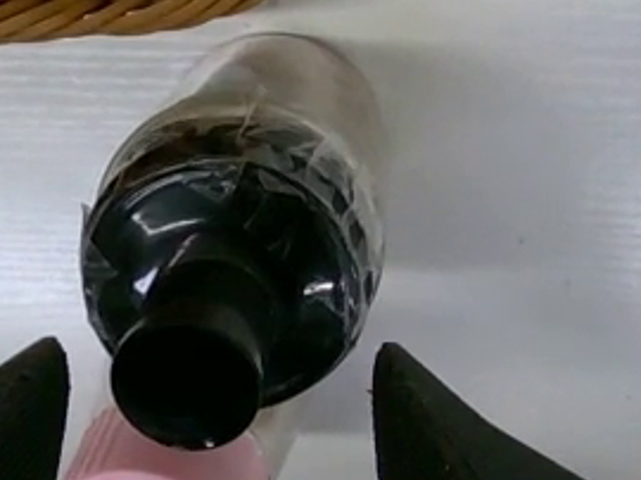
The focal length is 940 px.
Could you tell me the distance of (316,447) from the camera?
1.032ft

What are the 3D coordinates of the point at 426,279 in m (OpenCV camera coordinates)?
(0.032, 0.012, 0.290)

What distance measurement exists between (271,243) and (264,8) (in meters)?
0.12

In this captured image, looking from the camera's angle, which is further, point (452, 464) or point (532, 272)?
point (532, 272)

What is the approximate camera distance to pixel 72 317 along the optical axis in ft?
1.00

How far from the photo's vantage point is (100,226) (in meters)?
0.17

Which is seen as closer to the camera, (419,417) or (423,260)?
(419,417)

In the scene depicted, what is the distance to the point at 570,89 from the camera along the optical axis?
0.873ft

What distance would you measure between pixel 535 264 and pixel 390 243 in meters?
0.04

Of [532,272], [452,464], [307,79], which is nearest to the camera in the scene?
[452,464]

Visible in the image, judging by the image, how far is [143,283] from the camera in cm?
16.7

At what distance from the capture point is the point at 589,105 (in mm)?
267

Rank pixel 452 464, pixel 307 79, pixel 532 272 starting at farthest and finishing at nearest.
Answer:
pixel 532 272 → pixel 307 79 → pixel 452 464

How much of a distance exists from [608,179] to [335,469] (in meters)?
0.13

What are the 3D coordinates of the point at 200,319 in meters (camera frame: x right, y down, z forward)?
(-0.018, 0.012, 0.142)

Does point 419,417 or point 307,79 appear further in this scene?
point 307,79

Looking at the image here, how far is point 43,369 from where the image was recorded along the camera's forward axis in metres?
0.13

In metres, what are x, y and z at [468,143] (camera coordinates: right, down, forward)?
(0.042, -0.028, 0.273)

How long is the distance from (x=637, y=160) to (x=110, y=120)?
15.4cm

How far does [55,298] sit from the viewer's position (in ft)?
0.99

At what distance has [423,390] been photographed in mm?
119

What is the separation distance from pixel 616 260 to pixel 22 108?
0.18 m

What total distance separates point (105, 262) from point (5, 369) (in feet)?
0.15
